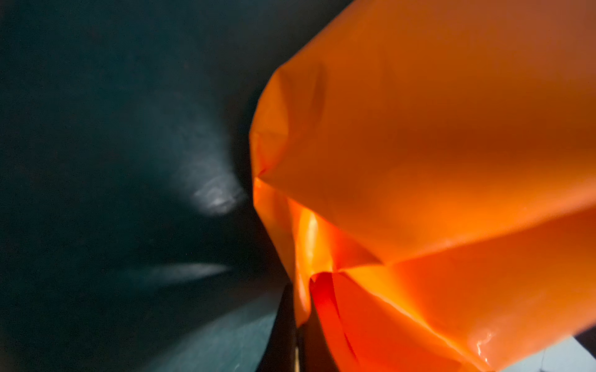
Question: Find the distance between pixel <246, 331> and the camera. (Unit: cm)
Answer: 9.7 centimeters

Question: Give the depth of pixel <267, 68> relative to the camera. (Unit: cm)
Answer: 6.3 centimeters

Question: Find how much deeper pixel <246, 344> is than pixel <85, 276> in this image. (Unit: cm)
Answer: 5.0 centimeters

